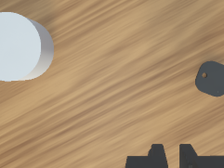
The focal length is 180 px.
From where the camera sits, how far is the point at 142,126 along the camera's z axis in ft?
0.475

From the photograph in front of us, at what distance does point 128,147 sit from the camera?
0.149m

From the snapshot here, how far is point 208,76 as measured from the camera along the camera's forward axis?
127 mm

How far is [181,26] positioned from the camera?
0.132 metres

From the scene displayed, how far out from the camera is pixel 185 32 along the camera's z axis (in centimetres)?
13.2

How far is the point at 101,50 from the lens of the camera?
0.485 feet

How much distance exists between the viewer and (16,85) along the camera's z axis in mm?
166

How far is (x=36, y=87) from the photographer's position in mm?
162
